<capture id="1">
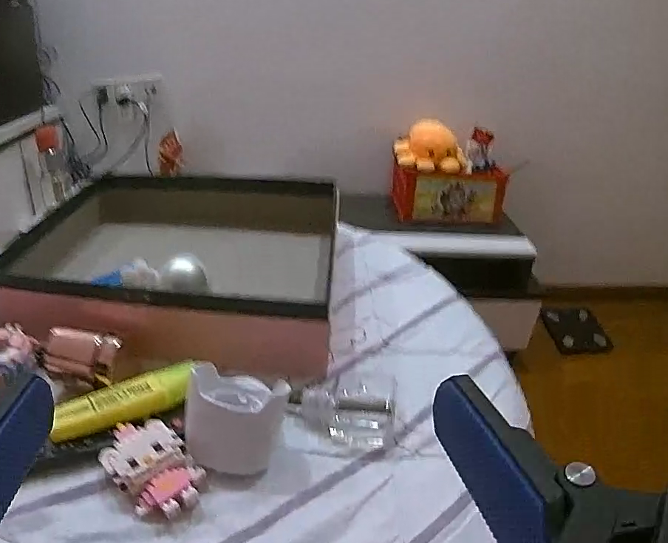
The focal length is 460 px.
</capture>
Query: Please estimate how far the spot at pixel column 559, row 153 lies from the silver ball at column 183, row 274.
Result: Straight-line distance, the spot at pixel column 559, row 153 to the silver ball at column 183, row 274: 59.5 inches.
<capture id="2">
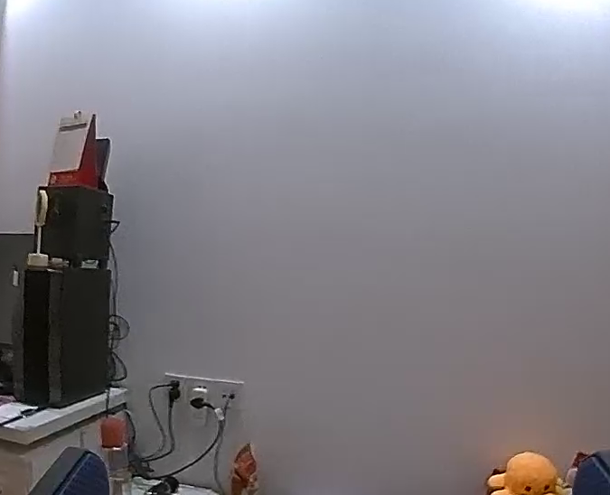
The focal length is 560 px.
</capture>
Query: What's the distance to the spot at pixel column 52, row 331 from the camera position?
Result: The spot at pixel column 52, row 331 is at a depth of 52.5 inches.
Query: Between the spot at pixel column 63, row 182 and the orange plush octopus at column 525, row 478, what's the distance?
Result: The Euclidean distance from the spot at pixel column 63, row 182 to the orange plush octopus at column 525, row 478 measures 57.4 inches.
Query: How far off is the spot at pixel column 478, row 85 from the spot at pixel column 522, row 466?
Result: The Euclidean distance from the spot at pixel column 522, row 466 to the spot at pixel column 478, row 85 measures 42.6 inches.
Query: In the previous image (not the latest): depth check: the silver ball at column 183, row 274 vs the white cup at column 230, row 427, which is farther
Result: Between the silver ball at column 183, row 274 and the white cup at column 230, row 427, the more distant from the lens is the silver ball.
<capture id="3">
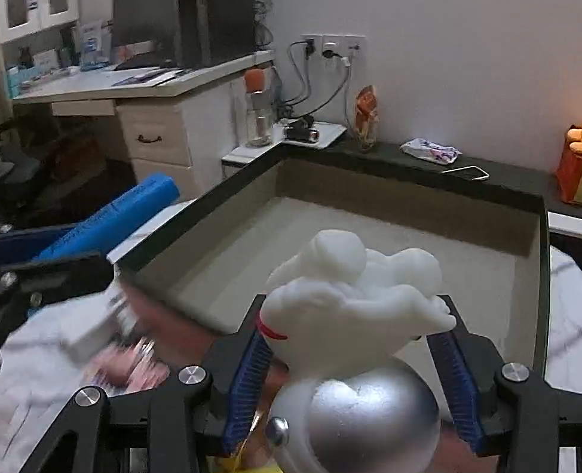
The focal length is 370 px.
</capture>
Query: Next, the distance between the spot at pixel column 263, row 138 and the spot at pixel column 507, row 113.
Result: The estimated distance from the spot at pixel column 507, row 113 to the spot at pixel column 263, row 138 is 32.9 inches.
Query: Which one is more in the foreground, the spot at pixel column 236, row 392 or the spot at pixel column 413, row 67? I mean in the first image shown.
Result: The spot at pixel column 236, row 392 and the spot at pixel column 413, row 67 differ in depth, and the closer of them is the spot at pixel column 236, row 392.
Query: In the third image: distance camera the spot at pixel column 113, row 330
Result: The spot at pixel column 113, row 330 appears at a camera distance of 10.5 inches.
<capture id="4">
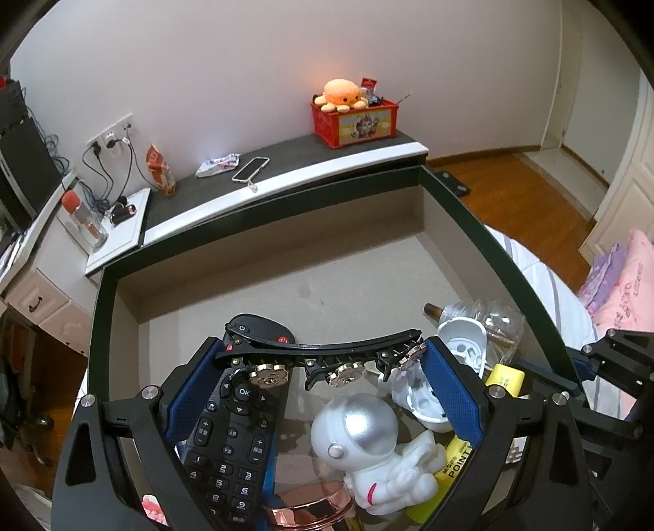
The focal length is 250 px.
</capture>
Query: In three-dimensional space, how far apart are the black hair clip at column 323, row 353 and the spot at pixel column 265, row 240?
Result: The straight-line distance between the black hair clip at column 323, row 353 and the spot at pixel column 265, row 240 is 4.6 inches.
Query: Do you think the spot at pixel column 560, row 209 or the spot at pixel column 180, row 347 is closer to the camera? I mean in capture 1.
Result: In the depth comparison of the spot at pixel column 560, row 209 and the spot at pixel column 180, row 347, the closer one is the spot at pixel column 180, row 347.
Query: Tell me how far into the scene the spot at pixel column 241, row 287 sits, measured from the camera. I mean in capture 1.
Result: The z-distance from the camera to the spot at pixel column 241, row 287 is 15.5 inches.
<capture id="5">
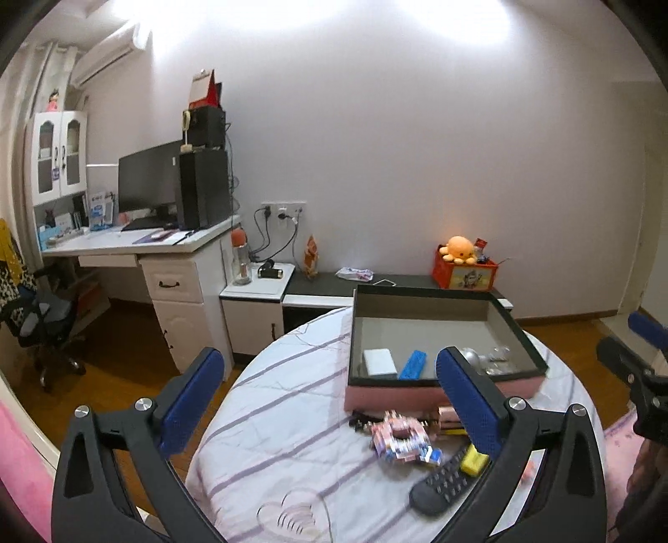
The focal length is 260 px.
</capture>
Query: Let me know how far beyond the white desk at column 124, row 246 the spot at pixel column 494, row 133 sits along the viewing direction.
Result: The depth of the spot at pixel column 494, row 133 exceeds that of the white desk at column 124, row 246 by 8.5 inches.
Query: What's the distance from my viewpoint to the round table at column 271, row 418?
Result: From the lens, the round table at column 271, row 418 is about 10.4 inches away.
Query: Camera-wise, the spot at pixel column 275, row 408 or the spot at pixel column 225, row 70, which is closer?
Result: In this photo, of the spot at pixel column 275, row 408 and the spot at pixel column 225, row 70, the one closer to the camera is the spot at pixel column 275, row 408.
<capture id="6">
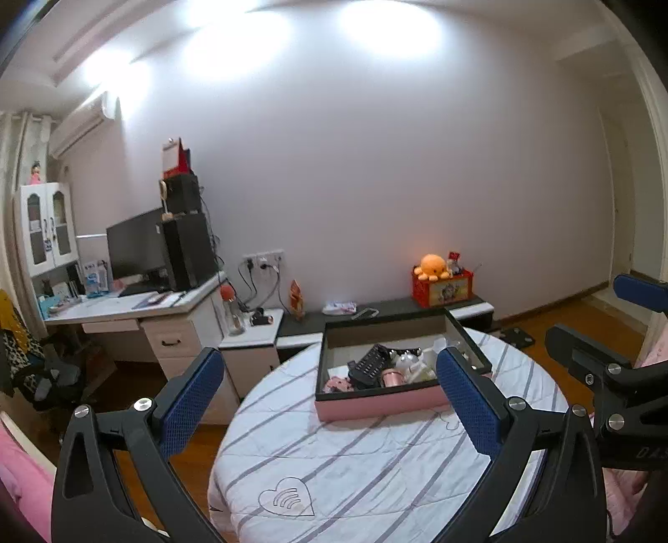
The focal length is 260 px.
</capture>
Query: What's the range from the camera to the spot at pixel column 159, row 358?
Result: From the viewpoint of this photo, the spot at pixel column 159, row 358 is 40.1 inches away.
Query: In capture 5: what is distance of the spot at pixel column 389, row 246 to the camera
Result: From where the picture was taken, the spot at pixel column 389, row 246 is about 55.0 inches away.
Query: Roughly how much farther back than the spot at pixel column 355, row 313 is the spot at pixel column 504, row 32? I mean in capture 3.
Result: The additional distance from the camera to the spot at pixel column 504, row 32, beyond the spot at pixel column 355, row 313, is 31.0 inches.
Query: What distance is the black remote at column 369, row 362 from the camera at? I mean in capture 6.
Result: The distance from the camera to the black remote at column 369, row 362 is 16.9 inches.
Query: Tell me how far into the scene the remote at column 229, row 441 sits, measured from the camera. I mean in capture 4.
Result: The remote at column 229, row 441 sits 3.9 inches from the camera.
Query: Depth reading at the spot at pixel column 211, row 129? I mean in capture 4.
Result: The camera is separated from the spot at pixel column 211, row 129 by 34.0 inches.
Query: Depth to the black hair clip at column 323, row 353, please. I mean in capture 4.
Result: The image puts the black hair clip at column 323, row 353 at a depth of 3.8 inches.
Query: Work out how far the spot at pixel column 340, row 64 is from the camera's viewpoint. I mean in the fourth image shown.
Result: The spot at pixel column 340, row 64 sits 33.0 inches from the camera.
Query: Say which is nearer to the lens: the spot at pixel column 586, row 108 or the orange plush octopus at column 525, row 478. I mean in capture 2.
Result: Depth-wise, of the spot at pixel column 586, row 108 and the orange plush octopus at column 525, row 478, the nearer is the orange plush octopus at column 525, row 478.
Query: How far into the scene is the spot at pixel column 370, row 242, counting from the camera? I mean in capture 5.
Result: The camera sees the spot at pixel column 370, row 242 at a depth of 54.8 inches.
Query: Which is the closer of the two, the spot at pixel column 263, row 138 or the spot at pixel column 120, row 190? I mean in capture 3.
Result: Checking the spot at pixel column 263, row 138 against the spot at pixel column 120, row 190, the one with less depth is the spot at pixel column 263, row 138.
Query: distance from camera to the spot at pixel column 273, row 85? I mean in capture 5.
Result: In camera coordinates, the spot at pixel column 273, row 85 has a depth of 42.2 inches.
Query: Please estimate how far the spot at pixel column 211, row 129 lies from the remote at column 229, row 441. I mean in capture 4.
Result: The spot at pixel column 211, row 129 and the remote at column 229, row 441 sit about 43.0 inches from each other.
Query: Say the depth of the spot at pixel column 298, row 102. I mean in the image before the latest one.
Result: The distance from the camera to the spot at pixel column 298, row 102 is 43.8 inches.
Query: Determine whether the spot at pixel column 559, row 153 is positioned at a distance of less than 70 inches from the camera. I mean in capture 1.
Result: yes
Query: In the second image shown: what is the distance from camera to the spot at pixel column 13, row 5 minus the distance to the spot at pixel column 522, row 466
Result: The spot at pixel column 13, row 5 is more remote from the camera than the spot at pixel column 522, row 466 by 22.5 inches.
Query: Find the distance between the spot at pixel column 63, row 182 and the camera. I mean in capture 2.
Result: The camera is separated from the spot at pixel column 63, row 182 by 56.5 inches.
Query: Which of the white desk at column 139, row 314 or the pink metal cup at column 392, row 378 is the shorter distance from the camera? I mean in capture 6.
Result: Between the pink metal cup at column 392, row 378 and the white desk at column 139, row 314, the nearer to the camera turns out to be the pink metal cup.
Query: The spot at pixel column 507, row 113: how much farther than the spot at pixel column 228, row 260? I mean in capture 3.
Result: The extra depth of the spot at pixel column 507, row 113 over the spot at pixel column 228, row 260 is 27.2 inches.
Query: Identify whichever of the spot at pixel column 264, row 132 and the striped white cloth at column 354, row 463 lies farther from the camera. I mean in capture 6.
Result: Comparing how far the spot at pixel column 264, row 132 and the striped white cloth at column 354, row 463 are from the camera, the farther is the spot at pixel column 264, row 132.
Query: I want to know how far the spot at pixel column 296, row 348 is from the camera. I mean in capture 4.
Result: The distance between the camera and the spot at pixel column 296, row 348 comes out to 3.9 inches.
